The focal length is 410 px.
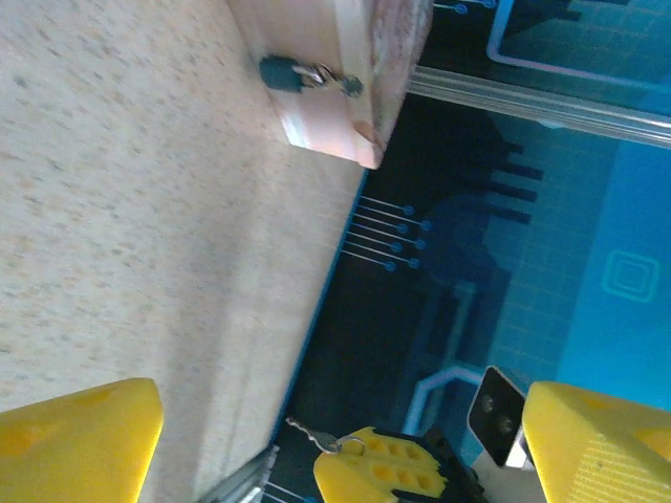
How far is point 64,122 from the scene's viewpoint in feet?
0.545

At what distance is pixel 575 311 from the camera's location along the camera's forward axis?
679mm

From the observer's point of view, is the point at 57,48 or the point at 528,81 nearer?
the point at 57,48

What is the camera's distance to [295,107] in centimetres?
32.0

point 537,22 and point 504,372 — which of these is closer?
point 504,372

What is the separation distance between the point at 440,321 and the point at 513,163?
31.8 centimetres

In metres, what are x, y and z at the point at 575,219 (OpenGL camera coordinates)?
(0.419, 0.055, -0.708)

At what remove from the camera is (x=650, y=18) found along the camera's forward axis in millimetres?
532

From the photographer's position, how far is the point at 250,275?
38.9 centimetres

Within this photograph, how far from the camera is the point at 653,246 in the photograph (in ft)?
2.217

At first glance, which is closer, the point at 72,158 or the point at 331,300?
the point at 72,158

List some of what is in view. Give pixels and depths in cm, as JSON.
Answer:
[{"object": "flat pink tin", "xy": [326, 119], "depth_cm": 31.7}, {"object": "tiny dark bluish padlock", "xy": [281, 73], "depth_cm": 26.7}]

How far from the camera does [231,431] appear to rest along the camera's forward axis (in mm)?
470

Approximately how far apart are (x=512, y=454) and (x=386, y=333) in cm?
52.2

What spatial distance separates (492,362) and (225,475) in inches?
17.74

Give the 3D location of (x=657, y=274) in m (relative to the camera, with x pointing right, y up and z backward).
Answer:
(0.533, -0.038, -0.666)

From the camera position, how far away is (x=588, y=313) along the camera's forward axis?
2.213 feet

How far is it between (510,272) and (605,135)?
0.303 m
